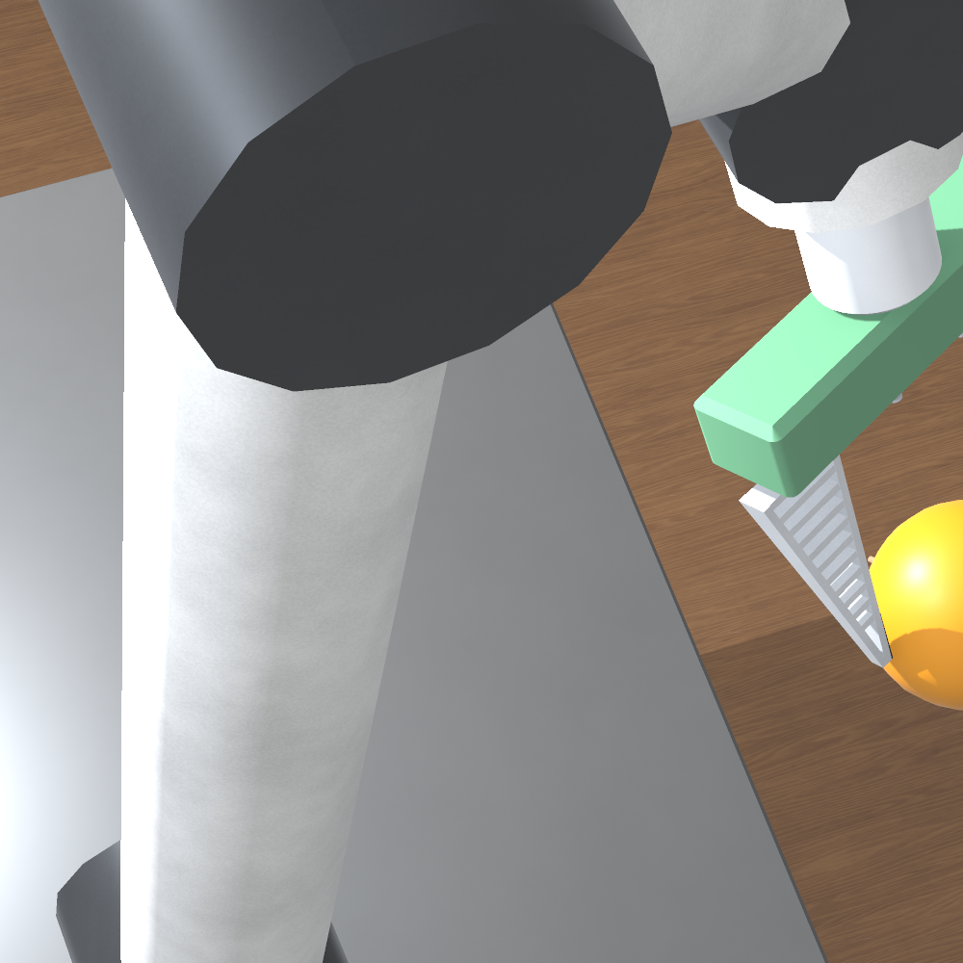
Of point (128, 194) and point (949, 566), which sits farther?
point (949, 566)

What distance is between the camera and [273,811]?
1.988 feet

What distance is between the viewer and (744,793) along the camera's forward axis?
3.348 ft

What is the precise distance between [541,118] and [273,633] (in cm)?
19.0

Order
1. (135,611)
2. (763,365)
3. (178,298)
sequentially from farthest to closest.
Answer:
(763,365) > (135,611) > (178,298)

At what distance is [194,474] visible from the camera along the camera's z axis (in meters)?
0.476

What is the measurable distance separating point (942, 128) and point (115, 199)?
0.671 m

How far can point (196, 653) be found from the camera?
1.768 ft

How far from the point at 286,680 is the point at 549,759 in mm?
499

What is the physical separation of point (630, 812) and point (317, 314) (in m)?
0.658

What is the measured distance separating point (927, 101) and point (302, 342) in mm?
269

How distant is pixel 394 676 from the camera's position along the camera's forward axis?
1.053 m

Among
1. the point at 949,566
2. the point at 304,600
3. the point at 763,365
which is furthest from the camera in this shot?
the point at 949,566

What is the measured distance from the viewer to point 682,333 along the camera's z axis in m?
2.257

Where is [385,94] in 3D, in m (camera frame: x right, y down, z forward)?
(-0.015, -0.062, 0.350)

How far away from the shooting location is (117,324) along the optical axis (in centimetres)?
115.8

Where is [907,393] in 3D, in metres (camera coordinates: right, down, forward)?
(0.430, -0.089, 2.217)

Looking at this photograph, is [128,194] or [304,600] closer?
[128,194]

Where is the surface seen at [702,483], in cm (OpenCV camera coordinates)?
(21.8, 0.2, 216.7)

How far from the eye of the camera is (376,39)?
0.344 metres

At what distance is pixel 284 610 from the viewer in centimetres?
51.5

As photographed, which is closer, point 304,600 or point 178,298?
point 178,298

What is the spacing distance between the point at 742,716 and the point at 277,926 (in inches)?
55.02
